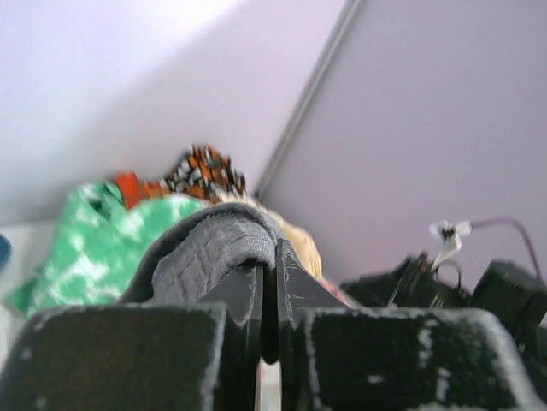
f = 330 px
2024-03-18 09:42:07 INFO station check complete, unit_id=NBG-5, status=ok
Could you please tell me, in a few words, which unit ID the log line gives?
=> The unit ID is NBG-5.
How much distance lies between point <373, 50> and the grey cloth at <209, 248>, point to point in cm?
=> 86
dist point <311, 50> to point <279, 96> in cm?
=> 14
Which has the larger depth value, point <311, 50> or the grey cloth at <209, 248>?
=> point <311, 50>
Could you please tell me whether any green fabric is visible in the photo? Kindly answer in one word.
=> Yes
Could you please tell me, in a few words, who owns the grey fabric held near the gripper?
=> Sorry, the photo can't show that.
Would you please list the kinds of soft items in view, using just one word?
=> Cloths
